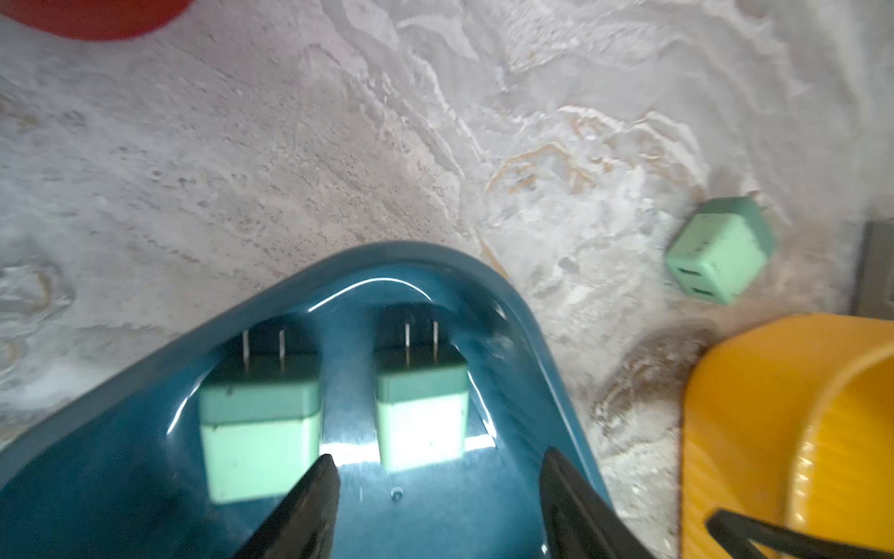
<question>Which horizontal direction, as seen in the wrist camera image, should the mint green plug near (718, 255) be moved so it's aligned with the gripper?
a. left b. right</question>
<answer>a</answer>
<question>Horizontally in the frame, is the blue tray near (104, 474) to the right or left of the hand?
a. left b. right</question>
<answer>a</answer>
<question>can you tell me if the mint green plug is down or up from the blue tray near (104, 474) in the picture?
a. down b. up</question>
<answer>b</answer>
